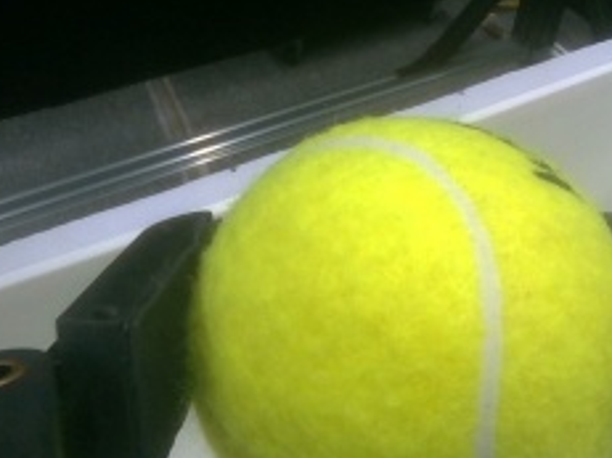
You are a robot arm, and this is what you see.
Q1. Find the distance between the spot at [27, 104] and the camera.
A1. Looks like 119.2 cm.

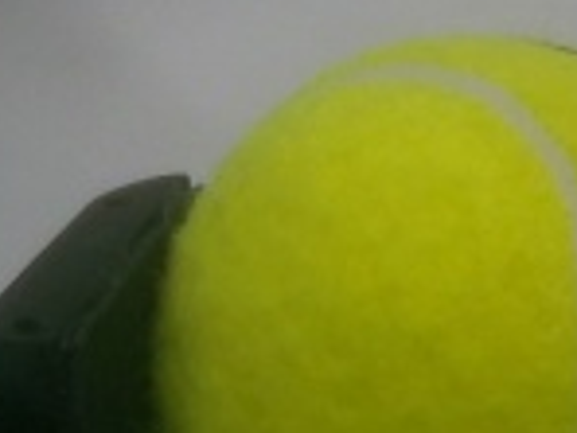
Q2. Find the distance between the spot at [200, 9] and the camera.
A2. Looks like 22.9 cm.

